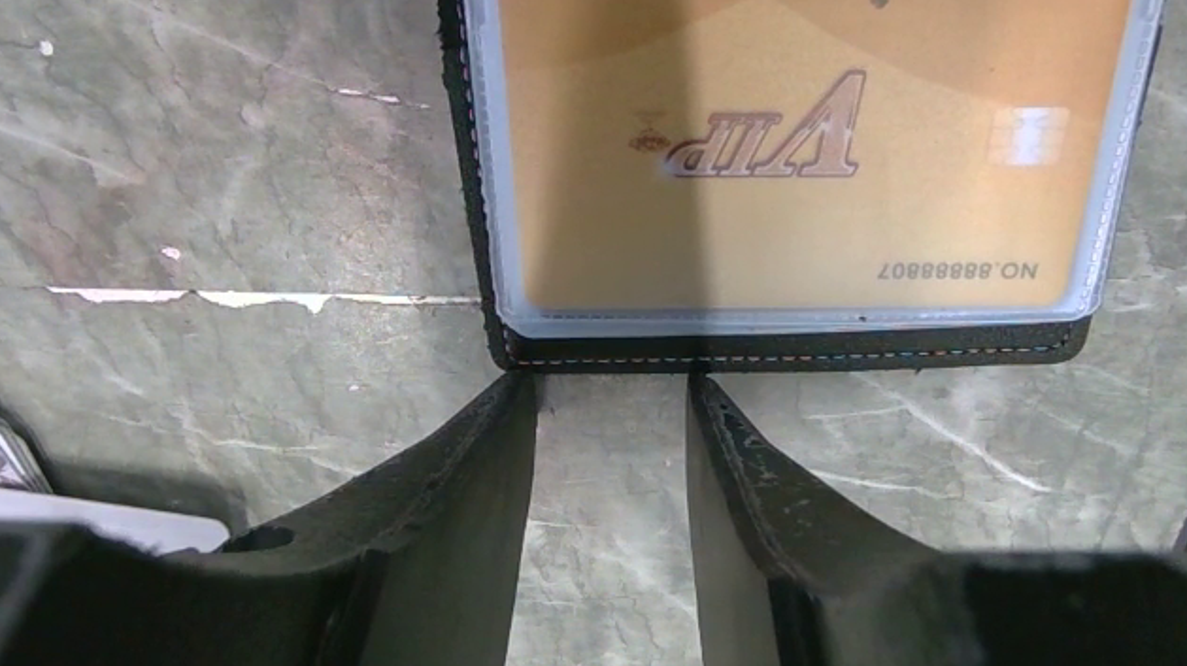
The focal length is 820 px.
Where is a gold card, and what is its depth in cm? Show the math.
Pixel: (808, 110)
Edges: (510, 129), (1102, 123)
Size in the image = sqrt((1102 - 510)**2 + (129 - 123)**2) = 592 px
True size ~ 8.5 cm
Depth = focal length * true size / size in the image = 820 * 8.5 / 592 = 11.8 cm
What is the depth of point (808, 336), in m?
0.139
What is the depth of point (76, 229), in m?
0.140
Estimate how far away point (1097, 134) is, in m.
0.116
